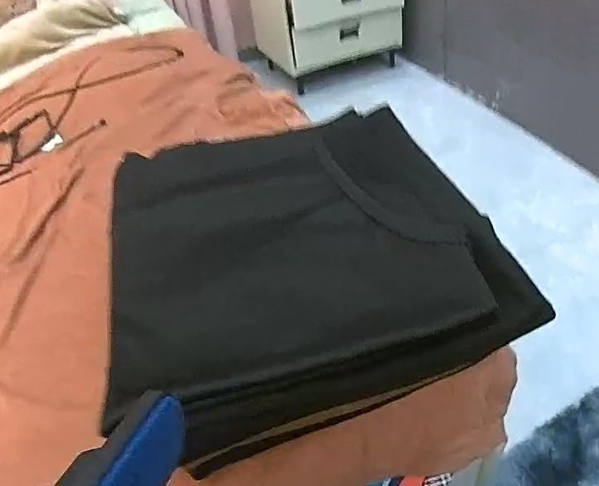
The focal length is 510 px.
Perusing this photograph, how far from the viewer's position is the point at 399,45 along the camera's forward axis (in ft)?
6.34

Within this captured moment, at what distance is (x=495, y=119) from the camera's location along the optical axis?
5.572ft

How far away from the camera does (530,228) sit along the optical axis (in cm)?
128.5

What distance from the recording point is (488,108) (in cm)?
173.8

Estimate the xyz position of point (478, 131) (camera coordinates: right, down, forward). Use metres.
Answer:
(0.583, -0.378, 1.651)

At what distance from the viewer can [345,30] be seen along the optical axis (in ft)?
5.99

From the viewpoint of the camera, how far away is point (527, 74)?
4.903 feet

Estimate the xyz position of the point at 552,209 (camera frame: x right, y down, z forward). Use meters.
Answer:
(0.689, -0.099, 1.329)

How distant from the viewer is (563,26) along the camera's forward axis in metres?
1.28

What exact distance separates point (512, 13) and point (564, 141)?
17.42 inches

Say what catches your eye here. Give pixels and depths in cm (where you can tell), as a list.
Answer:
- pale nightstand (335, 19): 178.8 cm
- loose black cord (24, 139)
- folded black garment (289, 280)

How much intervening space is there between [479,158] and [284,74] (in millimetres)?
869

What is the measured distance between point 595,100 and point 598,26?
0.737ft

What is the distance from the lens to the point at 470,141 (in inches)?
63.39

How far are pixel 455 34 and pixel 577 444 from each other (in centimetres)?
145.5
